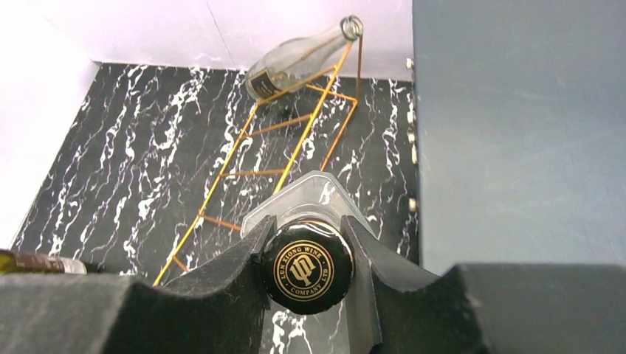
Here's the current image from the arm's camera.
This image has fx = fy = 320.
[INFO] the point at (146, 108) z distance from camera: 72.6 centimeters.
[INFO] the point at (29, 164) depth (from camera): 70.8 centimeters.
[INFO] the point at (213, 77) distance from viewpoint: 73.5 centimeters.
